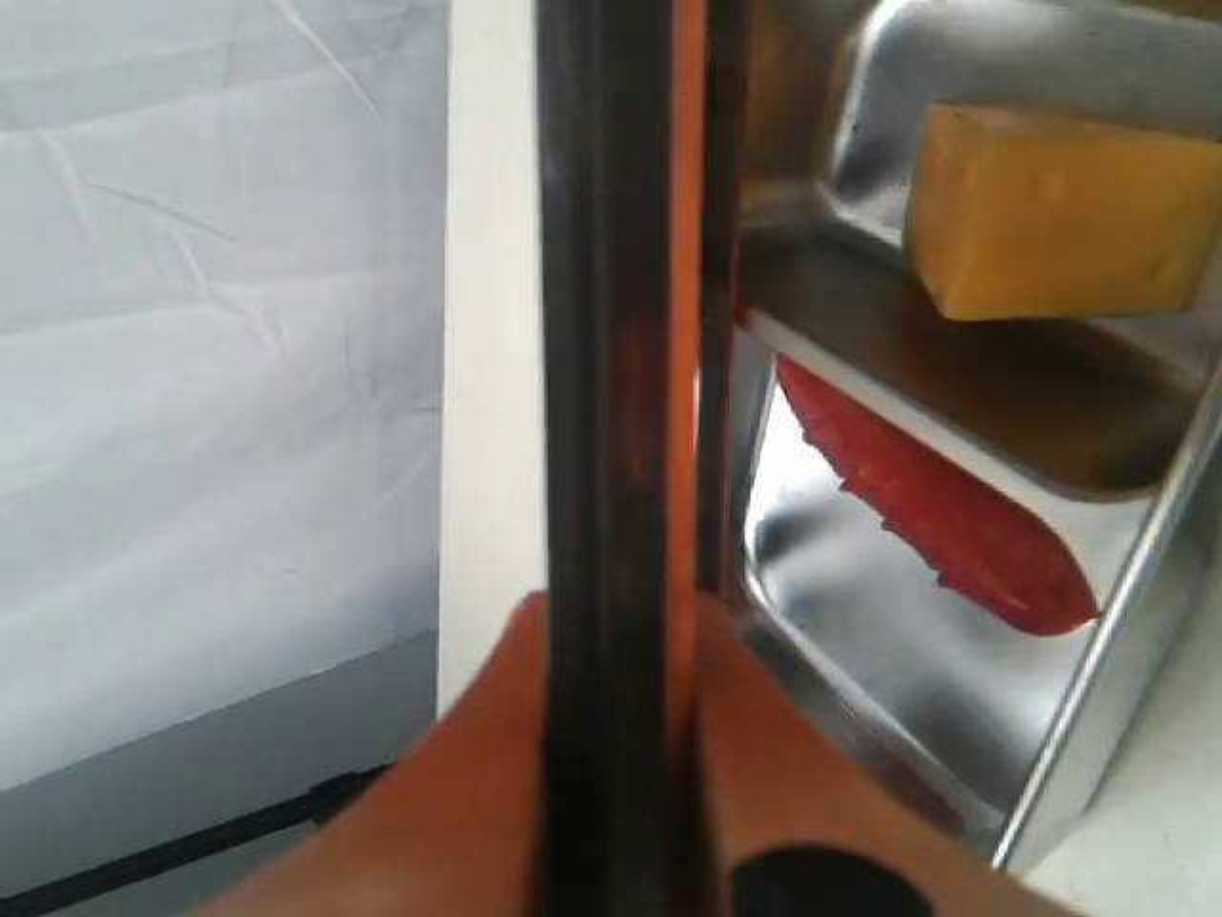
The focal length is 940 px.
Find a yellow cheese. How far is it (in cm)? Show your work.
Pixel: (1041, 218)
Opposite edges: (1052, 315), (1076, 122)
Size in pixels = √((1076 − 1052)² + (315 − 122)²) = 194 px
Real size ≈ 3.5 cm
Distance from the camera = focal length × real size ÷ size in pixels = 940 × 3.5 ÷ 194 = 17.0 cm
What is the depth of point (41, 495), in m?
0.51
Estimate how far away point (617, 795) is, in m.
0.08
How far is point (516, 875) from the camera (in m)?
0.06
